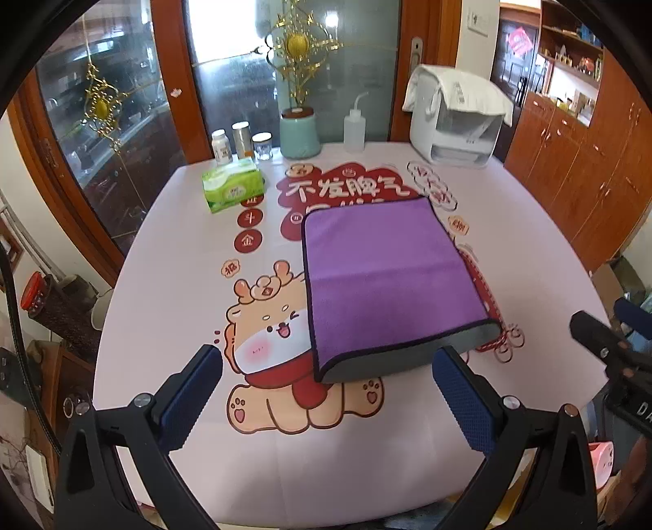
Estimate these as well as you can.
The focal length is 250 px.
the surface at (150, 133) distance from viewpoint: 1.375 m
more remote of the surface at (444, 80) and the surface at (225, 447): The surface at (444, 80)
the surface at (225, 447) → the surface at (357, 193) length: 0.544 m
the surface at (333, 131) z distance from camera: 0.725 m
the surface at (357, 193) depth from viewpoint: 0.547 m
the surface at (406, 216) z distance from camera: 0.493 m
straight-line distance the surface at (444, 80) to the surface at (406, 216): 0.393 m
